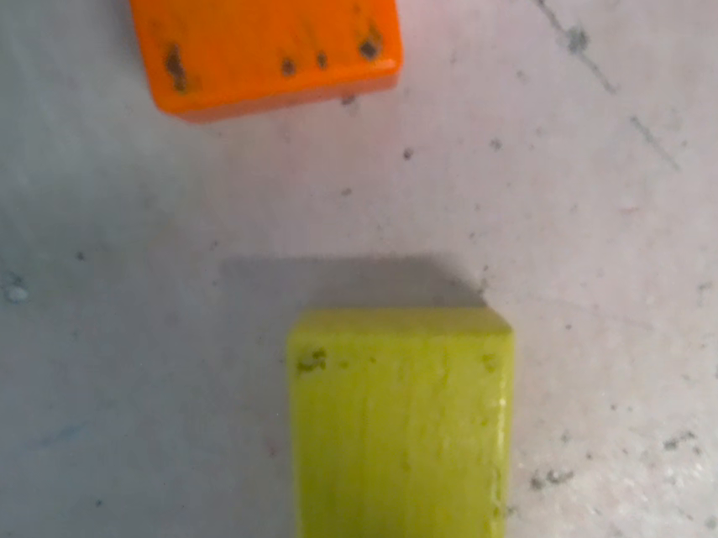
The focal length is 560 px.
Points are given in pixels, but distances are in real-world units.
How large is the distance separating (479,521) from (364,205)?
0.042 meters

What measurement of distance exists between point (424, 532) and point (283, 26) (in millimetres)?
59

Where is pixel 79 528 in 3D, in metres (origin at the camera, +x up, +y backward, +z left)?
(-0.039, -0.090, 0.044)

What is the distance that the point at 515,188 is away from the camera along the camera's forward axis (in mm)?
78

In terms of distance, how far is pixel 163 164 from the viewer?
3.13 inches

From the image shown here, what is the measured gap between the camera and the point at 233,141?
7.8 cm

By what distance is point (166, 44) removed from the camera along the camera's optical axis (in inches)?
2.57

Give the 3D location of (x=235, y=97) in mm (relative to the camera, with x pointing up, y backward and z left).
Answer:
(17, -66, 13)

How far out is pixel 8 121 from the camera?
3.15 inches

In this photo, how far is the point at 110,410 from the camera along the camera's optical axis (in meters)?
0.086

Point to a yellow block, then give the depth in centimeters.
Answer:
(400,494), 7.0 centimeters

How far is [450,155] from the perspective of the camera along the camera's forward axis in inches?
3.05

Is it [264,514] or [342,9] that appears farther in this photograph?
[264,514]

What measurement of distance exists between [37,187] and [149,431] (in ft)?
0.116

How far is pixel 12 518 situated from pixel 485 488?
7.4 cm

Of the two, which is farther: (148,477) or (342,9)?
(148,477)

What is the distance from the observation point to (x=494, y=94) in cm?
7.6
